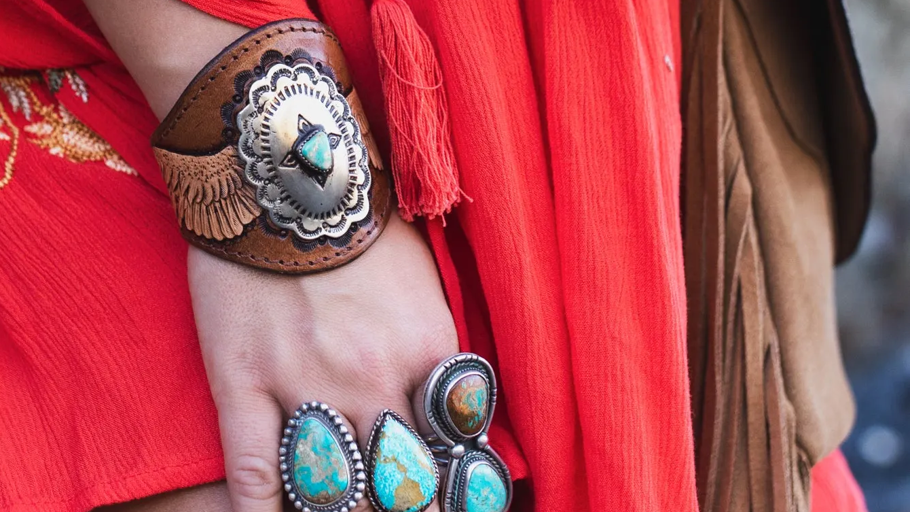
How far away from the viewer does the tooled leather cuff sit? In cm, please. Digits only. 60.3
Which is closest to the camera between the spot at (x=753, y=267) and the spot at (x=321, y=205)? spot at (x=321, y=205)
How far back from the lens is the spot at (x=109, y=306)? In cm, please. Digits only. 65.9
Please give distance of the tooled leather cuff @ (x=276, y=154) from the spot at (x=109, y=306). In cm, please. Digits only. 9.4
